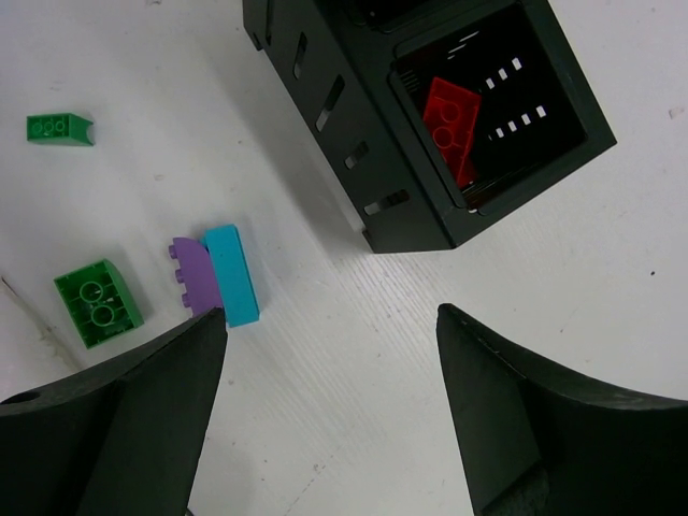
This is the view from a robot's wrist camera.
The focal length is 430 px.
<question>Which is closer to your fingertips, the green two-stud lego seen at (62,128) or the green brick seen at (97,296)?</question>
<answer>The green brick</answer>
